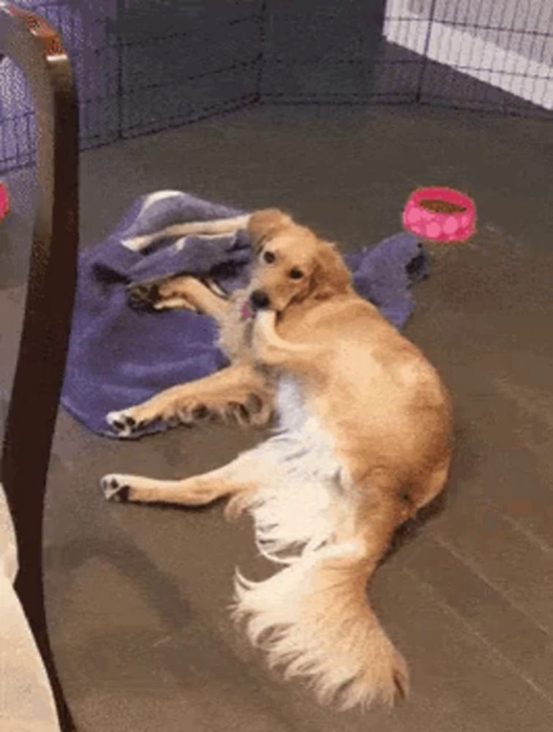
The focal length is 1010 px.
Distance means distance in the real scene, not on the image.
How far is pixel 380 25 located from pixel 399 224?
1503mm

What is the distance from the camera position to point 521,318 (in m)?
2.25

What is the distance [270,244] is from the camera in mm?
1953

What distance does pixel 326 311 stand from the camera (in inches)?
74.4

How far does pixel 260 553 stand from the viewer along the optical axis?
5.22 ft

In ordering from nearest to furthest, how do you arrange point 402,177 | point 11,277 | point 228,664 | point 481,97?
1. point 228,664
2. point 11,277
3. point 402,177
4. point 481,97

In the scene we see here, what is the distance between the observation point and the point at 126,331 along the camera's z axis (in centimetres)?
204

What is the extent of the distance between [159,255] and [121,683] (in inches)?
42.2

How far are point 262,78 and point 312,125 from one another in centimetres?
35

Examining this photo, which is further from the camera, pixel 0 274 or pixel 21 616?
pixel 0 274

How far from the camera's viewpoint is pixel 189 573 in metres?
1.54

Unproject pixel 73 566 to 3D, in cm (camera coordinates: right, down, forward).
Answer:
(-31, 30, 153)

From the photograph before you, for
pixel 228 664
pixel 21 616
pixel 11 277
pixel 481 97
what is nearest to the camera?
pixel 21 616

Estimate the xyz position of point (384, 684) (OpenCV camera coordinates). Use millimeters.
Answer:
(148, 436, 1378)

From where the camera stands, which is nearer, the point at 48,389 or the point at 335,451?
the point at 48,389

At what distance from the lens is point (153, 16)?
363cm

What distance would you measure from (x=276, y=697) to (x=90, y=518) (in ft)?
1.45

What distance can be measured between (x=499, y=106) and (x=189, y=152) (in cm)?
110

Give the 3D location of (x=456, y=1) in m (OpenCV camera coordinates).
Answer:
(0.63, -1.27, 3.52)

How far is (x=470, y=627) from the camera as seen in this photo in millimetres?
1502

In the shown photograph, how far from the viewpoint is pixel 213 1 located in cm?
376

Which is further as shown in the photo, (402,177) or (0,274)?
(402,177)

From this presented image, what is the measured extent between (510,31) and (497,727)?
8.48 ft
